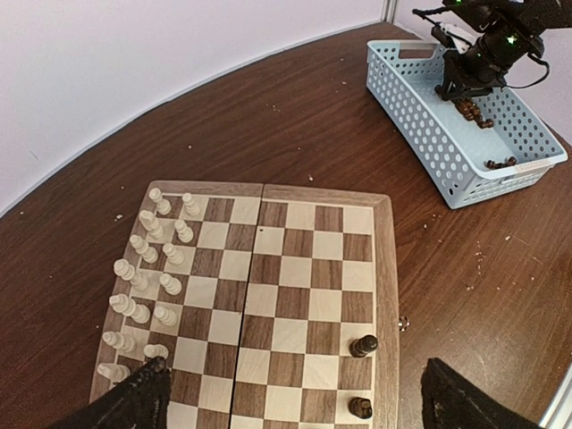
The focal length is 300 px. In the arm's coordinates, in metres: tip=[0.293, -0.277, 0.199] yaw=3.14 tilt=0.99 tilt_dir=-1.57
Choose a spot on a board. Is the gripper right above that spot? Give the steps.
Board: at (287, 274)
Going straight down, the gripper lands at: (298, 387)
Offset right in the picture ≈ -0.011 m
Offset up in the picture ≈ 0.104 m
Picture right, in the arm's axes = (cos(yaw), sin(yaw)) = (cos(3.14), sin(3.14)) = (-1.000, 0.002)
Picture up, in the arm's axes = (-sin(yaw), cos(yaw)) = (-0.002, -1.000)
Move = offset right × picture right + offset up × picture up = -0.011 × (-1.000, 0.002) + 0.104 × (-0.002, -1.000) = (0.011, -0.104) m
New position = tip + move = (0.293, -0.277) + (0.011, -0.104) = (0.304, -0.381) m
Length of the move = √(0.011² + (-0.104)²) = 0.105 m
Lined up (within 0.02 m)? 0.105 ≥ 0.02, so no
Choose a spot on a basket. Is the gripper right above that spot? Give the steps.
Basket: at (453, 149)
Going straight down, the gripper lands at: (298, 387)
Offset right in the picture ≈ 0.177 m
Offset up in the picture ≈ 0.227 m
Picture right, in the arm's axes = (cos(yaw), sin(yaw)) = (cos(3.14), sin(3.14)) = (-1.000, 0.002)
Picture up, in the arm's axes = (-sin(yaw), cos(yaw)) = (-0.002, -1.000)
Move = offset right × picture right + offset up × picture up = 0.177 × (-1.000, 0.002) + 0.227 × (-0.002, -1.000) = (-0.177, -0.227) m
New position = tip + move = (0.293, -0.277) + (-0.177, -0.227) = (0.116, -0.504) m
Length of the move = √((-0.177)² + (-0.227)²) = 0.288 m
Lined up (within 0.02 m)? 0.288 ≥ 0.02, so no
